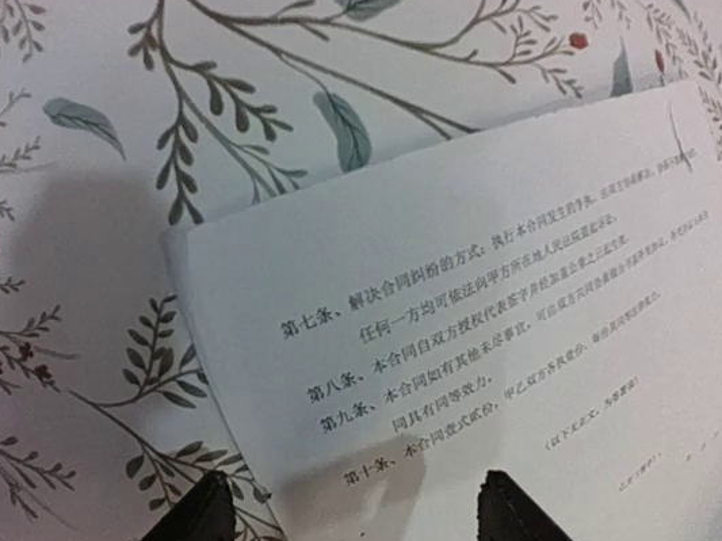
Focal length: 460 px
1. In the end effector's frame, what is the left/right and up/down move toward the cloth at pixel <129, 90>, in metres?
Shift 0.054 m to the left and 0.083 m up.
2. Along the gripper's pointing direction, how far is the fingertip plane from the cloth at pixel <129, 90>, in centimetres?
About 4.1 cm, forward only.
